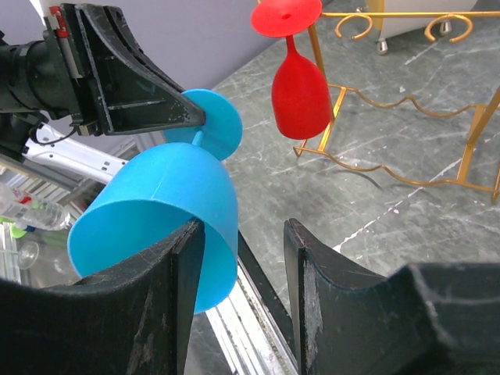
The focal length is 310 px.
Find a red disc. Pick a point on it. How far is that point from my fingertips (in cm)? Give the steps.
Where the fingertips would meet: at (249, 220), depth ≈ 14.9 cm
Red disc: at (276, 19), depth ≈ 32.1 cm
Ahead = object depth - fingertip depth = 32.1 - 14.9 = 17.2 cm
Right of the fingertips ≈ 2.5 cm
Down from the fingertips ≈ -19.2 cm
Straight-line distance = √(ahead² + right² + down²) = √(17.2² + 2.5² + (-19.2)²) = 25.9 cm
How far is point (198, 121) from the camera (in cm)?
26.2
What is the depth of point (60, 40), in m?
0.222
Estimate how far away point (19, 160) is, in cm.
50.6
